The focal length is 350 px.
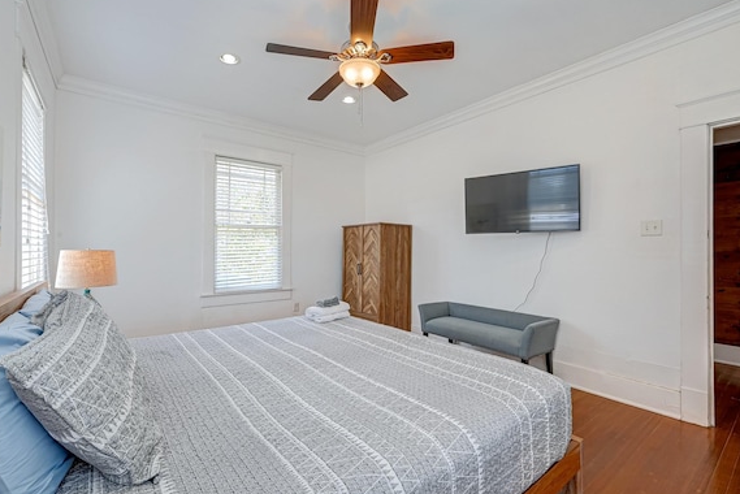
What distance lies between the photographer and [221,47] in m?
2.59

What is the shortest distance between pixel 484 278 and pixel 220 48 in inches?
128

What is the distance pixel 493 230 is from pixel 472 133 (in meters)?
1.17

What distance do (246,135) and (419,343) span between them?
3.24 metres

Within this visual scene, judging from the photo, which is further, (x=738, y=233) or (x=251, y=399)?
(x=738, y=233)

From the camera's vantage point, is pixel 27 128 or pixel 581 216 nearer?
pixel 27 128

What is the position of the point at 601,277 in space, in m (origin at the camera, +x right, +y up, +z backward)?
(1.91, -0.25, -2.96)

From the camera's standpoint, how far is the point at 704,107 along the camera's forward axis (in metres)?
2.46

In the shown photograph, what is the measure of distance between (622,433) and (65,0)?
14.9 ft

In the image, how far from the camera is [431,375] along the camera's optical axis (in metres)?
1.68

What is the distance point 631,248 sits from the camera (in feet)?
9.22

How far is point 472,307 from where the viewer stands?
12.4 ft

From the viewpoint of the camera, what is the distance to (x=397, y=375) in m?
1.68

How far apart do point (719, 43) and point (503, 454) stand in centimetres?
305

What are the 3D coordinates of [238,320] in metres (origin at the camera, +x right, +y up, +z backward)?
(-1.55, -0.86, -4.02)

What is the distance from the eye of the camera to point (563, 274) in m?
3.17

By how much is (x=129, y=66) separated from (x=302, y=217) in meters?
2.38

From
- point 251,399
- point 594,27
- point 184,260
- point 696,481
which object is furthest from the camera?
point 184,260

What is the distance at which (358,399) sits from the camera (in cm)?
141

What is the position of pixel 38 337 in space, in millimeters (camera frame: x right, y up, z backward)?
(-1002, -271, -1006)

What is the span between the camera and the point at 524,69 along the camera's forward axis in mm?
3039

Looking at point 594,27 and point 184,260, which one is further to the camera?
point 184,260

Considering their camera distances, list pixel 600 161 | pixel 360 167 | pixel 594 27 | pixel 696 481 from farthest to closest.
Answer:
pixel 360 167 > pixel 600 161 > pixel 594 27 > pixel 696 481
